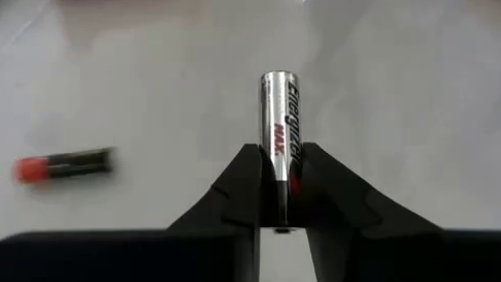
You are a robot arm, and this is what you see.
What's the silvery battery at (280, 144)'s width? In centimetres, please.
1

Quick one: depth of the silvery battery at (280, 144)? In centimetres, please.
10

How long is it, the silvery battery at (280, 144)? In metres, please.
0.05

